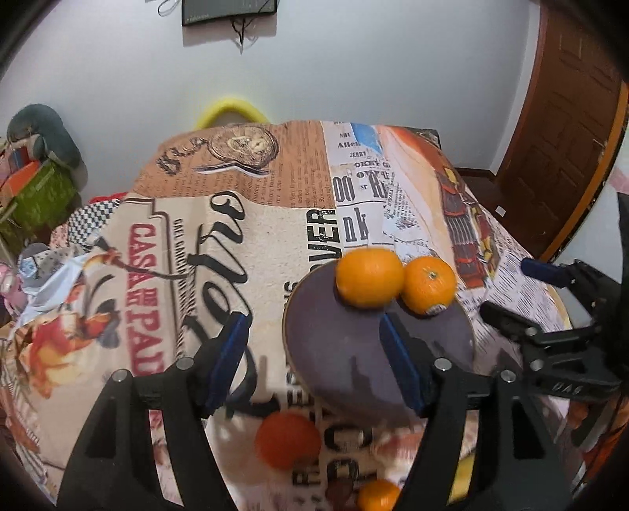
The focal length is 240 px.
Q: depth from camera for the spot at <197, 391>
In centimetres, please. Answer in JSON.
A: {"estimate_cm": 6.2}
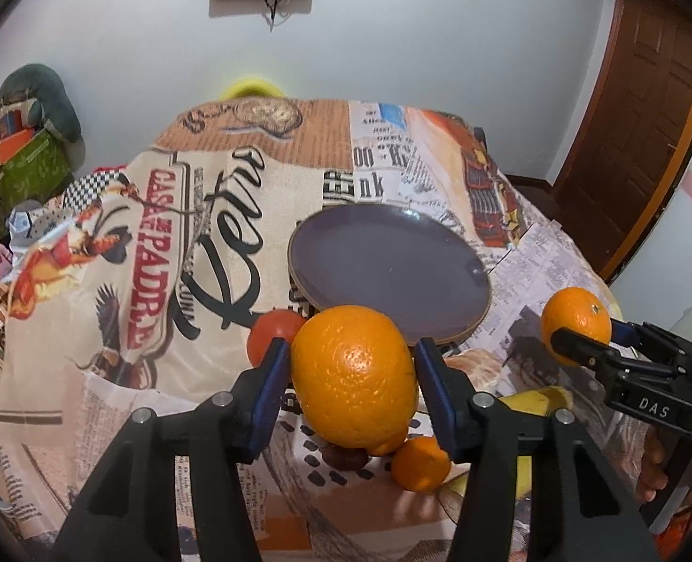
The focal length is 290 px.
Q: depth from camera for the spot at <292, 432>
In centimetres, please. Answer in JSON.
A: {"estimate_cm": 16.7}
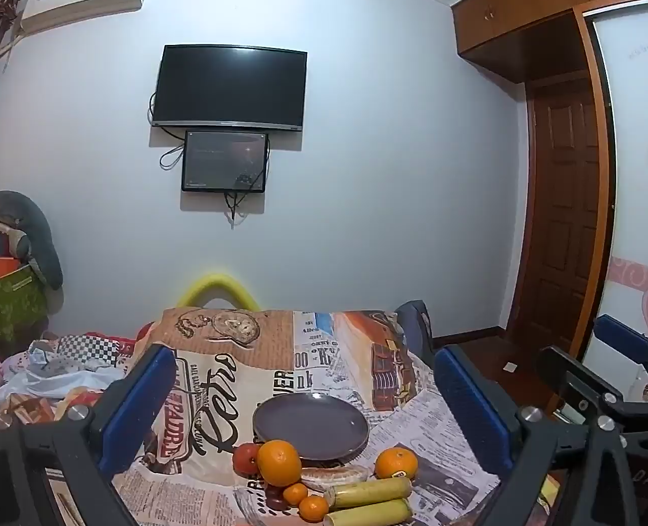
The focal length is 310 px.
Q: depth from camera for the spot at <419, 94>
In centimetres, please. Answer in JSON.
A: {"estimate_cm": 160.6}
